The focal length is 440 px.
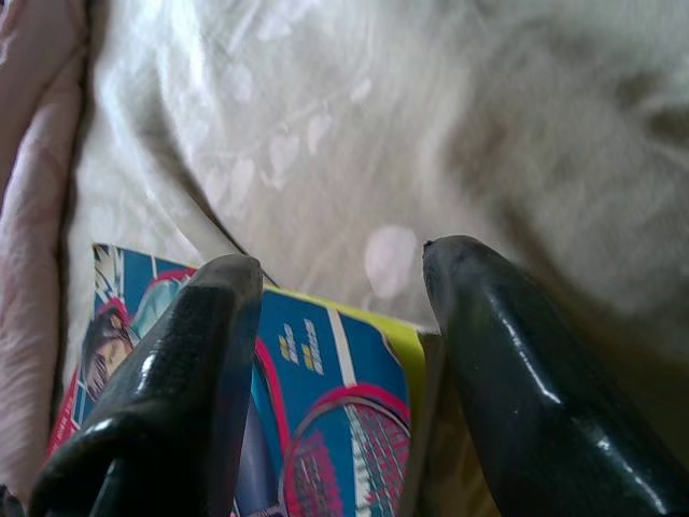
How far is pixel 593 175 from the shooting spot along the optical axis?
9.5cm

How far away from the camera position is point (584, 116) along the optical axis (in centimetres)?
9.9

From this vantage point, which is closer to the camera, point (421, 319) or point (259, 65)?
point (421, 319)

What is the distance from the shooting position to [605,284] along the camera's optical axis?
8.7 centimetres

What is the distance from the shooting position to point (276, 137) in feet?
0.603

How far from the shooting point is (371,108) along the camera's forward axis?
147 mm

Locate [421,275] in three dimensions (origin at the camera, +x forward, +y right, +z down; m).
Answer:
(0.119, 0.022, 0.006)

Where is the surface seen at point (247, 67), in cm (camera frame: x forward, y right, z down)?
(21.8, -4.7, -9.4)

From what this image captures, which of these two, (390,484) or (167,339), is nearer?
(167,339)

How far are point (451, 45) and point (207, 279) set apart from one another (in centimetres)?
10.0

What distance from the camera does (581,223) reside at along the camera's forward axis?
93mm

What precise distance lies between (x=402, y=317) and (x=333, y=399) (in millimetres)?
30

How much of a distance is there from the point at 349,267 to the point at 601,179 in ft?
0.235

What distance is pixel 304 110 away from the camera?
17.5 centimetres

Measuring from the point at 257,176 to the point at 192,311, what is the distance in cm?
12.6

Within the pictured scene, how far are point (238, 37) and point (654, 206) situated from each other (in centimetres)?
21.8

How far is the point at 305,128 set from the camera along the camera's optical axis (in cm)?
17.2

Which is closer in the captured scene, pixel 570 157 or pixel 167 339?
pixel 167 339

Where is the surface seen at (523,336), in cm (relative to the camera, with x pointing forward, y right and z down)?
(6.6, 2.8, 1.3)

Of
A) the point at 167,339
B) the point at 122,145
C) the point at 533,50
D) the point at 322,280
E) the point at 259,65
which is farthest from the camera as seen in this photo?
the point at 122,145

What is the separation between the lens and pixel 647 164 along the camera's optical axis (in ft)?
0.297

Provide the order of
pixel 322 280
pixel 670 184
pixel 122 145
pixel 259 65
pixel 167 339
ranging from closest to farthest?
pixel 167 339, pixel 670 184, pixel 322 280, pixel 259 65, pixel 122 145

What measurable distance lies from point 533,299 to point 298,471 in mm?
85
